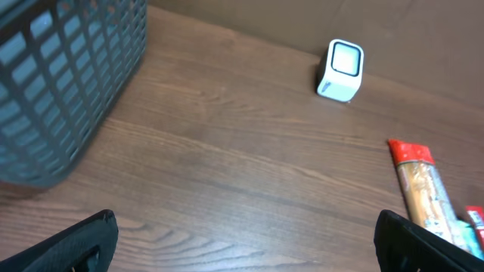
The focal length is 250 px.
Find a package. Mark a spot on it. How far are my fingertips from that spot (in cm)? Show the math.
Where the fingertips would meet: pixel (241, 223), depth: about 9.5 cm
Package: pixel (431, 211), depth: about 44.2 cm
Forward = object depth - fingertip depth = 44.2 - 9.5 = 34.7 cm
Right of the fingertips: about 34.3 cm
Down from the fingertips: about 10.2 cm
Straight-line distance = sqrt(forward^2 + right^2 + down^2) = sqrt(34.7^2 + 34.3^2 + 10.2^2) = 49.8 cm
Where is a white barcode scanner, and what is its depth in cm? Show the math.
Pixel: (340, 69)
Edges: (332, 98), (349, 42)
Apparent span = sqrt((349 - 332)^2 + (98 - 42)^2) = 59 px
True span: about 13.8 cm
Depth = focal length * true span / apparent span = 250 * 13.8 / 59 = 58.5 cm
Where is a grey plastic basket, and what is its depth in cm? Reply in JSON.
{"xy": [72, 41], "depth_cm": 26.0}
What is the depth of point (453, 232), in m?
0.424
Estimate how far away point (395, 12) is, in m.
0.568
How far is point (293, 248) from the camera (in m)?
0.384
